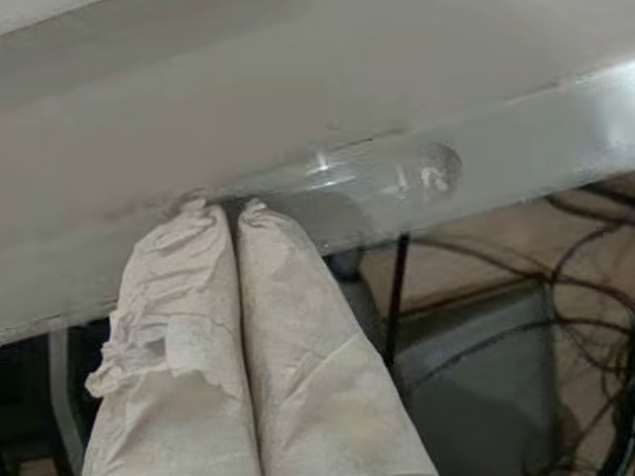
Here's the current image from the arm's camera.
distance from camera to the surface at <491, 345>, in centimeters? 103.6
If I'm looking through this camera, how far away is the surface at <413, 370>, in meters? 1.016
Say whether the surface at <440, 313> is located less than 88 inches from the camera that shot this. Yes.
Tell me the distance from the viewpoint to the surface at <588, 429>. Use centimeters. 117.9
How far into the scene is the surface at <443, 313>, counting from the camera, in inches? 40.1
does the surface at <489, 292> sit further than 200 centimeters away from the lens No.
